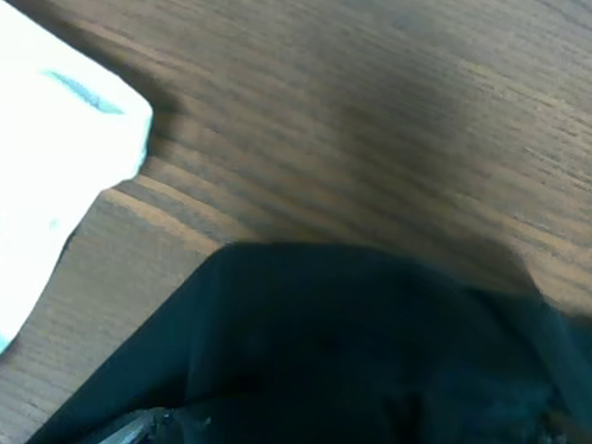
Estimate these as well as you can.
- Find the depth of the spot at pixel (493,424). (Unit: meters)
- 0.212 meters
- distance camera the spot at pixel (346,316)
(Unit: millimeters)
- 224 millimeters
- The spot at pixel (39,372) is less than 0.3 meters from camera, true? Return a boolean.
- true
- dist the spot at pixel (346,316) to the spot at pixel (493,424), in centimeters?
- 7.4 centimeters
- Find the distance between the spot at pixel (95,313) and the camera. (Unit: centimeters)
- 22.7 centimeters
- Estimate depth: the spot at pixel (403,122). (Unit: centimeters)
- 26.1 centimeters
